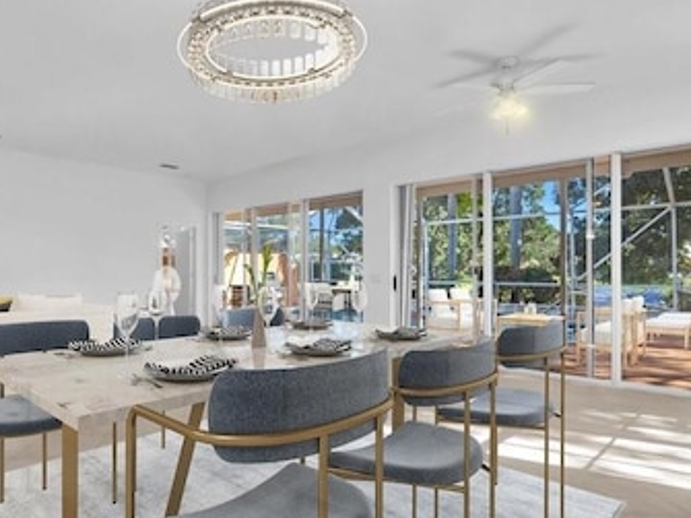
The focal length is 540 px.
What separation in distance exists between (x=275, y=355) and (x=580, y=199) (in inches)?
193

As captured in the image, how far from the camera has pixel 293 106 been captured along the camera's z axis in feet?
18.1

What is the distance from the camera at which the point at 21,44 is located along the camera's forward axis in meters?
3.56

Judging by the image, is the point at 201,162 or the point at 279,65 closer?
the point at 279,65

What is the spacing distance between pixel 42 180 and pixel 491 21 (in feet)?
19.6

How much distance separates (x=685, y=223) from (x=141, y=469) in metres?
5.35

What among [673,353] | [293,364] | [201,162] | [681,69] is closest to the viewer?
[293,364]

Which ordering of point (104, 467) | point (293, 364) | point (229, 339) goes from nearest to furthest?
point (293, 364) → point (229, 339) → point (104, 467)

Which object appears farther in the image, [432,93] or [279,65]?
[432,93]

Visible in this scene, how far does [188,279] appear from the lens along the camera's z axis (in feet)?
29.6

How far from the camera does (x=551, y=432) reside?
3.67 metres

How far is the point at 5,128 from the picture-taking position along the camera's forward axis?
5.58 metres

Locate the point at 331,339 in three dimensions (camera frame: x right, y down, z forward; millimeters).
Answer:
(-80, 310, 2064)

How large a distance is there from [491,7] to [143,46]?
2345 mm

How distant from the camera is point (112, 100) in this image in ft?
16.1

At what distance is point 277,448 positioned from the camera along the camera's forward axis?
122cm

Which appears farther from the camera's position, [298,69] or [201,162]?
[201,162]

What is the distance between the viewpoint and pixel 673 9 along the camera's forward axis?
3966mm

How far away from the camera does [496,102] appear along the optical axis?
15.6ft

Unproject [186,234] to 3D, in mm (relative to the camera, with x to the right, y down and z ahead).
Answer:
(-2821, -421, 8972)

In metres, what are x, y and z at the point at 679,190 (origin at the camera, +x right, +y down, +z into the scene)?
(2.95, -0.60, 5.79)

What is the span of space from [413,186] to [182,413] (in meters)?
4.63

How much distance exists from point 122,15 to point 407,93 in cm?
277
